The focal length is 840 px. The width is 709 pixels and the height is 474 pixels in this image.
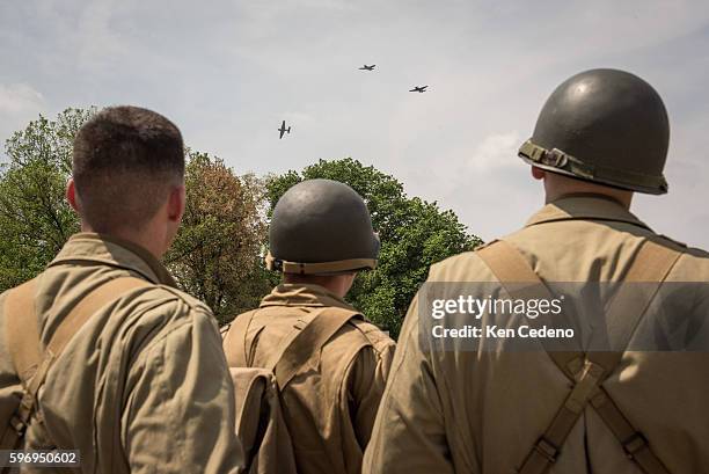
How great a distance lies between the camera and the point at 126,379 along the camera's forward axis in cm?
275

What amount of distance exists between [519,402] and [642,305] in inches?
22.6

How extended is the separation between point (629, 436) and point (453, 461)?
0.66m

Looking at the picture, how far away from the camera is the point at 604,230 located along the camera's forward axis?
3.28 meters

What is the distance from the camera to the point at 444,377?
3164 mm

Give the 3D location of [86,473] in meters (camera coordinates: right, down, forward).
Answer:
(-0.89, 0.78, 2.77)

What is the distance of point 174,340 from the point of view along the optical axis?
2.76m

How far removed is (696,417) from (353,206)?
3166 millimetres

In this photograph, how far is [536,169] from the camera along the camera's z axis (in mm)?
3676

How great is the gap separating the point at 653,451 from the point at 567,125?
1379mm

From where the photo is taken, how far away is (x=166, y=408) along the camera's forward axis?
105 inches

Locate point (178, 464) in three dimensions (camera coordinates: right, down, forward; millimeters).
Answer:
(-552, 714, 2633)

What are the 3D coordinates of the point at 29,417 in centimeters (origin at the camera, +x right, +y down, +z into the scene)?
(-112, 62, 290)

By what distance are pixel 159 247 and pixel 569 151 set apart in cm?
174

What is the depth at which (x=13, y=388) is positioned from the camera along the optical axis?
2920 millimetres

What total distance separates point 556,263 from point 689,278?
0.48m

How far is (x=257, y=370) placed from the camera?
14.5 ft

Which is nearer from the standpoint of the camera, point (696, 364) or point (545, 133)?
point (696, 364)

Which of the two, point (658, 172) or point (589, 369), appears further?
point (658, 172)

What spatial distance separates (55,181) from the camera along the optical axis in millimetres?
37094
